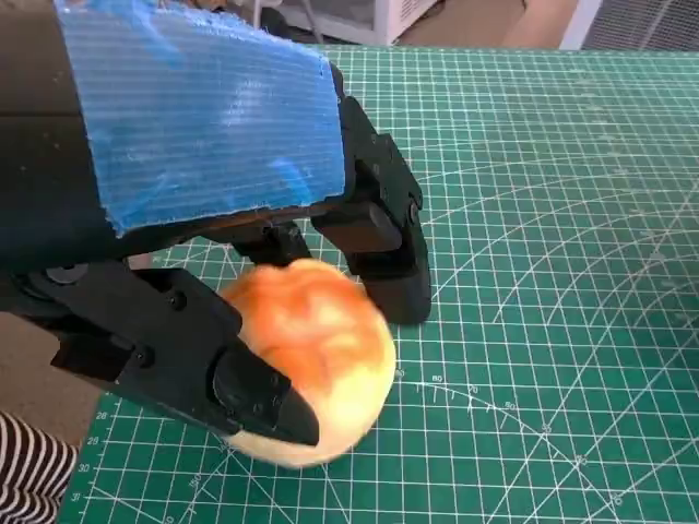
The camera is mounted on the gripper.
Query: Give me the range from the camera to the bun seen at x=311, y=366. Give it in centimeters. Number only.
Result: 14
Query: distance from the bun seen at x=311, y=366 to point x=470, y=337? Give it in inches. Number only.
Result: 3
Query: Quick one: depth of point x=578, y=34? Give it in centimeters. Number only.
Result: 112
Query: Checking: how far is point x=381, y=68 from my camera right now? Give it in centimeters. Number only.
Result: 31
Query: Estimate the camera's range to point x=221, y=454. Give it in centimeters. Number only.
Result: 17
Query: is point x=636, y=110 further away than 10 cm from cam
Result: Yes.
